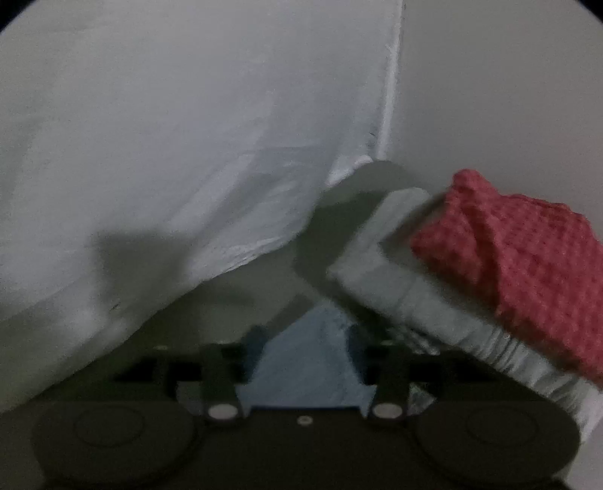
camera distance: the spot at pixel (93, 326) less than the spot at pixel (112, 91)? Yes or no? no
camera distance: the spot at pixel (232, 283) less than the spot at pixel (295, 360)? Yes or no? no
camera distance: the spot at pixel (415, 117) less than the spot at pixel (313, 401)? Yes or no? no
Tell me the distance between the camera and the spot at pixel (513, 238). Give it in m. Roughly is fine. around 0.19 m
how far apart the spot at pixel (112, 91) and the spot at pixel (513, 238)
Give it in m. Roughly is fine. around 0.32 m
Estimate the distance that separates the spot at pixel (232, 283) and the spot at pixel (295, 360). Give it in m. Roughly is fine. around 0.12 m
